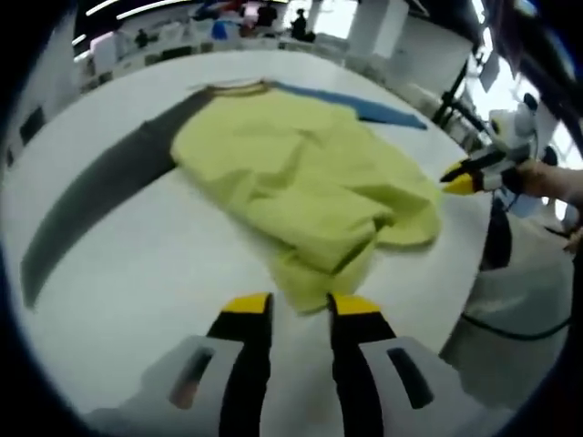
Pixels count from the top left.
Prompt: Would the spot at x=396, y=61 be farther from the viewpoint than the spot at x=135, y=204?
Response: yes

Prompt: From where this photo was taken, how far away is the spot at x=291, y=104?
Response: 29.7 centimeters

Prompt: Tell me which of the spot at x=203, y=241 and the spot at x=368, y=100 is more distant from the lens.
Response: the spot at x=368, y=100

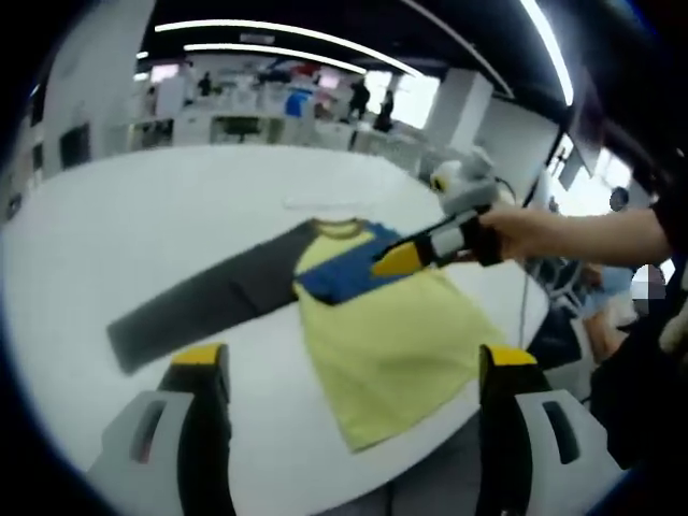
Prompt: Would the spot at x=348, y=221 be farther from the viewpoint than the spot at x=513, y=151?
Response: no

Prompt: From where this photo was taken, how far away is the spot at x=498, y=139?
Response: 366.5 centimeters

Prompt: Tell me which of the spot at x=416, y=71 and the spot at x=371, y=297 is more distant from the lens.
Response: the spot at x=416, y=71

